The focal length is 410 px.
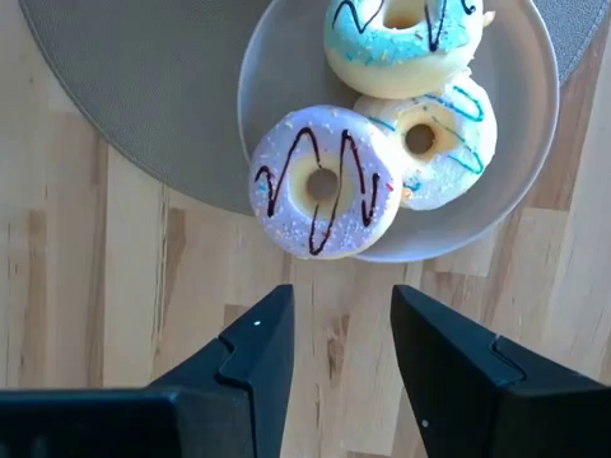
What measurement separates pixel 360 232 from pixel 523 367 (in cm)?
15.8

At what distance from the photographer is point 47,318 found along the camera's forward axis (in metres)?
0.310

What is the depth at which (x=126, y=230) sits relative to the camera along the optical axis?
293 millimetres

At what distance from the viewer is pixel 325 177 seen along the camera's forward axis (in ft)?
0.749

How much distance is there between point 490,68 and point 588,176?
3.73 inches

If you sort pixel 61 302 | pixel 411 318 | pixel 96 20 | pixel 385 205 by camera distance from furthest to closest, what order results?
1. pixel 61 302
2. pixel 96 20
3. pixel 385 205
4. pixel 411 318

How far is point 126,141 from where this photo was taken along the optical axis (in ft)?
0.923

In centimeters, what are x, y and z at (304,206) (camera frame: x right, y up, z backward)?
(0.0, 1.2, -22.8)

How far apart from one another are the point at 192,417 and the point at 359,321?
263mm

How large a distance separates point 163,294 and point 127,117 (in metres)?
0.125

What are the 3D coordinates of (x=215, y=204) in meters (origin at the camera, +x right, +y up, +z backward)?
(-0.061, 0.017, -0.284)

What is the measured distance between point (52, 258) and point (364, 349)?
0.236 meters

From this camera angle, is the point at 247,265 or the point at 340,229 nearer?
the point at 340,229

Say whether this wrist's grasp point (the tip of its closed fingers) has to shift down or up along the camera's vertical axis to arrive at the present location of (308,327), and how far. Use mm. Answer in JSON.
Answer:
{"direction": "down", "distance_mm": 51}

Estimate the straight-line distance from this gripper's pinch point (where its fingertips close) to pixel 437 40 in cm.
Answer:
15.5

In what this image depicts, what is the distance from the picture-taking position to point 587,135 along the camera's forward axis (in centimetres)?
26.0

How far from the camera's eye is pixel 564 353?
283 mm

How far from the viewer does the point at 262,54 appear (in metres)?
0.259

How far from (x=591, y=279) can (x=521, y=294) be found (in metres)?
0.046

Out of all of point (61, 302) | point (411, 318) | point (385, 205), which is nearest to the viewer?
point (411, 318)

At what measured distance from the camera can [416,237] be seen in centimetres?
27.2

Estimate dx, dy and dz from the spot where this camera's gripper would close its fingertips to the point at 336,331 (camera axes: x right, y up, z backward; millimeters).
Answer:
(11, -54, -185)

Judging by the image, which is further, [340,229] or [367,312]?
[367,312]

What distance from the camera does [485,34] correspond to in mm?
251

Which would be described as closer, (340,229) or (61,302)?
(340,229)

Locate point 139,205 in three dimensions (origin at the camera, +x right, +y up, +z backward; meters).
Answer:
(-0.116, 0.016, -0.289)

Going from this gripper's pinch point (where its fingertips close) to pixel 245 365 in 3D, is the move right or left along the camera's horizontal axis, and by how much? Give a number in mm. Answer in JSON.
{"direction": "left", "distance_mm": 21}
